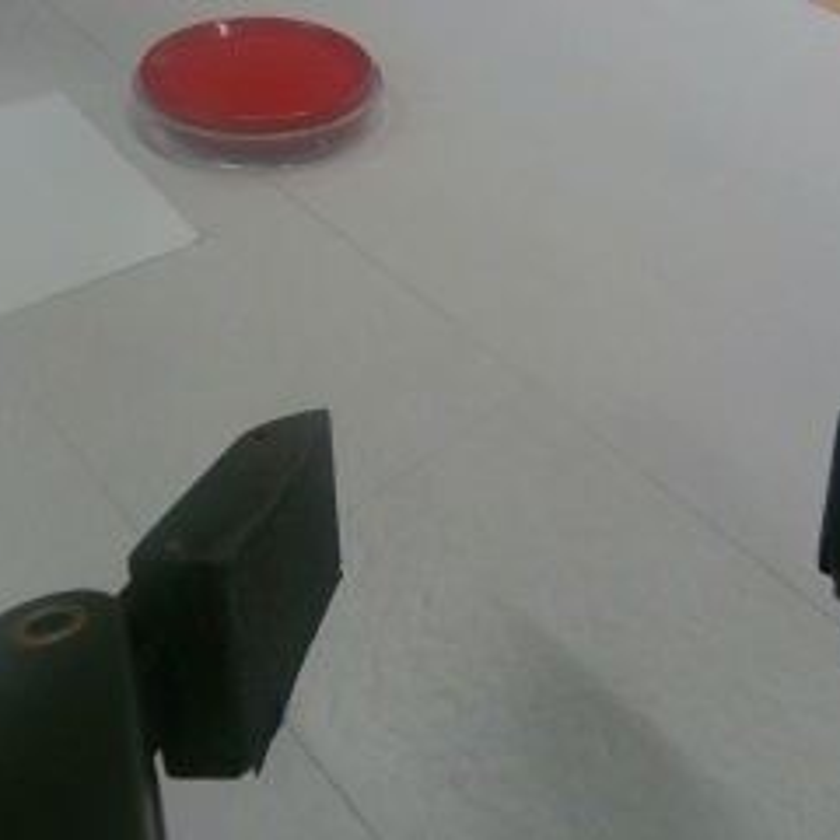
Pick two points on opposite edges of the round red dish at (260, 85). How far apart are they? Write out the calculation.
True span ~ 7.4 cm
Edge pixels: (138, 87), (376, 87)
Span in pixels = 376 - 138 = 238 px
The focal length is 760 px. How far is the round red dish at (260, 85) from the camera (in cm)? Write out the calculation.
Depth = focal length * true span / span in pixels = 760 * 7.4 / 238 = 23.6 cm
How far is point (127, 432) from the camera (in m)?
0.168
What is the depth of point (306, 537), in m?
0.088
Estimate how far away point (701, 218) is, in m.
0.247
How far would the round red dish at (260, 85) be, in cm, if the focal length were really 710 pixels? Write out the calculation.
Depth = focal length * true span / span in pixels = 710 * 7.4 / 238 = 22.1 cm
